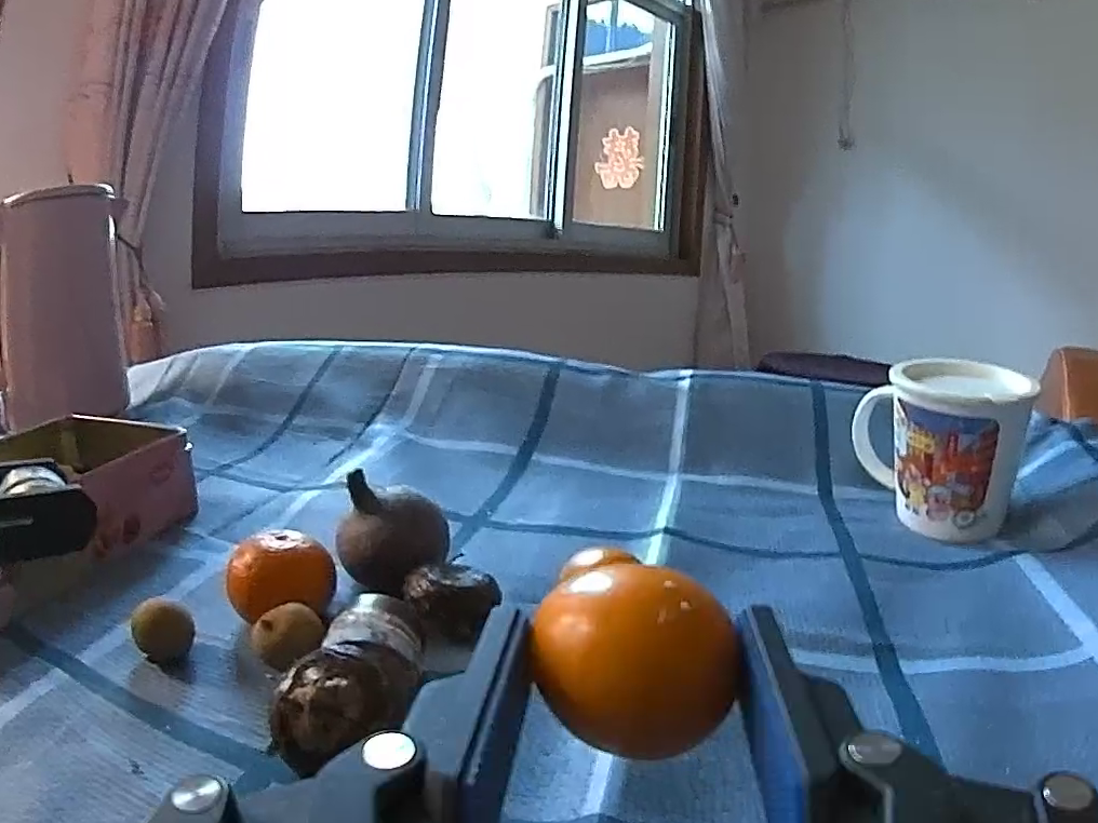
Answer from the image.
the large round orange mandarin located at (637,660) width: 35 mm
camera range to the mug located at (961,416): 339 mm
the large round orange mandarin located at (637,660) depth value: 99 mm
